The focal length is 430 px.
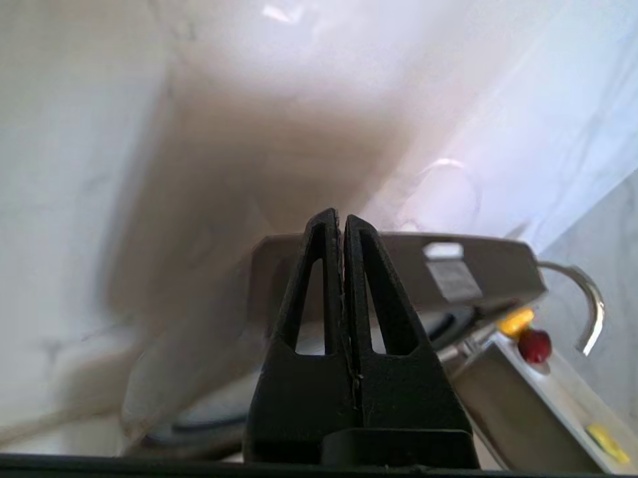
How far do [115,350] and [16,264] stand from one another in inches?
5.51

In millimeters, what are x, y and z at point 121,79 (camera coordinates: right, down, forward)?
(-101, -81, 218)

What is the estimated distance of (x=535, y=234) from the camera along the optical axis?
2.597ft

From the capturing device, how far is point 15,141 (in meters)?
0.22

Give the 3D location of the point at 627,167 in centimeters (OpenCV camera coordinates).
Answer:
(52.2, -12.1, 76.7)

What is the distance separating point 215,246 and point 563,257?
2.565 feet

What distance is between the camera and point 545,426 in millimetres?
921

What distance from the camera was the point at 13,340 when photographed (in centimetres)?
30.9

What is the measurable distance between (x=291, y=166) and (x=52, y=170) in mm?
158

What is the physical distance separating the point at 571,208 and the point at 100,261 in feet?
2.49

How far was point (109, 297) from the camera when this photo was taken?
1.101ft

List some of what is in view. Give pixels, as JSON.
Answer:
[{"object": "raised lid", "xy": [393, 259]}]

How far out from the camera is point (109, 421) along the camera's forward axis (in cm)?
43.8

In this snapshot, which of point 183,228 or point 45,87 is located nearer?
point 45,87

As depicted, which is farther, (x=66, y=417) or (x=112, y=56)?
(x=66, y=417)

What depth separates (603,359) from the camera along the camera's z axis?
33.78 inches

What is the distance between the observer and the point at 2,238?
0.834 feet

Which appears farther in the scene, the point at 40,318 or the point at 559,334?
the point at 559,334
